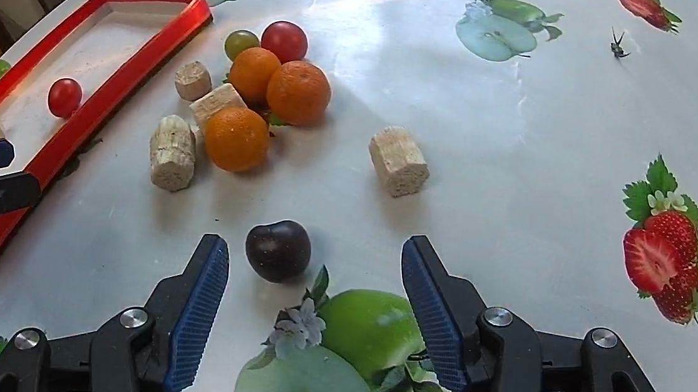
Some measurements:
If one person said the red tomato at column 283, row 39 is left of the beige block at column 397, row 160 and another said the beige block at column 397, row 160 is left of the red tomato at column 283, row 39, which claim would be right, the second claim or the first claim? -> the first claim
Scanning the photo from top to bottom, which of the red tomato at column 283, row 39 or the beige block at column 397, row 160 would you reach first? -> the red tomato
